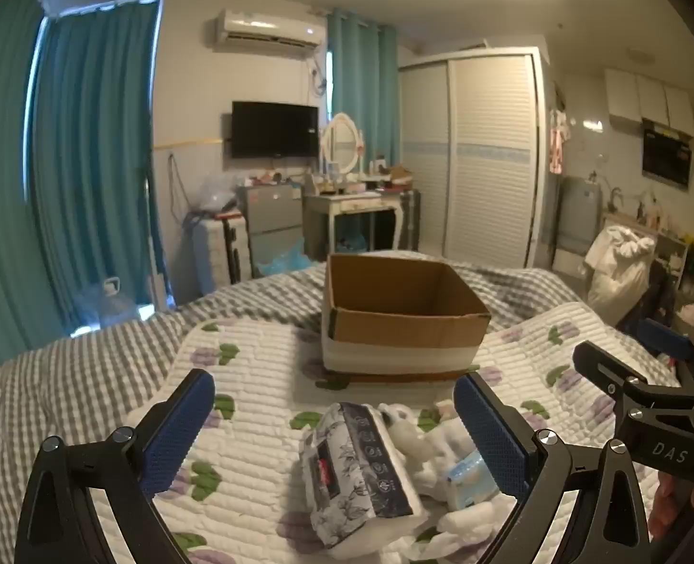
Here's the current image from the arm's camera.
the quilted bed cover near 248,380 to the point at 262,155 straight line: 1971mm.
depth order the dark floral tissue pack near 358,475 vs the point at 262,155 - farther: The point at 262,155.
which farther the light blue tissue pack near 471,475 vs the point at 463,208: The point at 463,208.
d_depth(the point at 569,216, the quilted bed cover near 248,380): 2118mm.
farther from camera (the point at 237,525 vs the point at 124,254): The point at 124,254.
